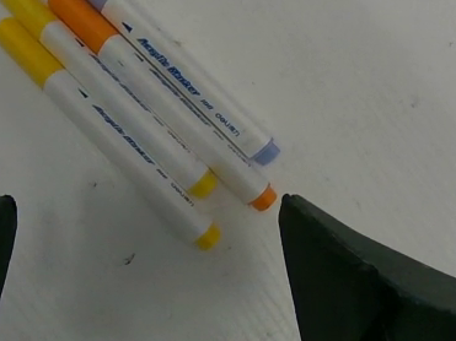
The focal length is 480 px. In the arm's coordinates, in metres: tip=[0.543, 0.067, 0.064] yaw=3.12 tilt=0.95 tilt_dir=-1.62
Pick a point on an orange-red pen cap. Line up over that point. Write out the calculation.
Orange-red pen cap: pixel (70, 7)
Going straight down, the gripper lands at: (154, 204)
Offset right in the image ≈ -0.034 m
Offset up in the image ≈ 0.079 m
Image right, in the arm's axes = (cos(yaw), sin(yaw)) = (cos(3.12), sin(3.12)) = (-1.000, 0.022)
Image up, in the arm's axes = (-sin(yaw), cos(yaw)) = (-0.022, -1.000)
Move = offset right × image right + offset up × image up = -0.034 × (-1.000, 0.022) + 0.079 × (-0.022, -1.000) = (0.032, -0.080) m
Target = tip + move = (0.543, 0.067) + (0.032, -0.080) = (0.575, -0.013) m
Distance to move = √(0.032² + (-0.080)²) = 0.086 m
Lined up already (within 0.02 m)? 0.086 ≥ 0.02, so no
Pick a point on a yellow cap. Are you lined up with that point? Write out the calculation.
Yellow cap: pixel (27, 7)
Going straight down, the gripper lands at: (154, 204)
Offset right in the image ≈ -0.052 m
Offset up in the image ≈ 0.079 m
Image right, in the arm's axes = (cos(yaw), sin(yaw)) = (cos(3.12), sin(3.12)) = (-1.000, 0.022)
Image up, in the arm's axes = (-sin(yaw), cos(yaw)) = (-0.022, -1.000)
Move = offset right × image right + offset up × image up = -0.052 × (-1.000, 0.022) + 0.079 × (-0.022, -1.000) = (0.050, -0.080) m
Target = tip + move = (0.543, 0.067) + (0.050, -0.080) = (0.593, -0.013) m
Distance to move = √(0.050² + (-0.080)²) = 0.094 m
Lined up (within 0.02 m)? 0.094 ≥ 0.02, so no
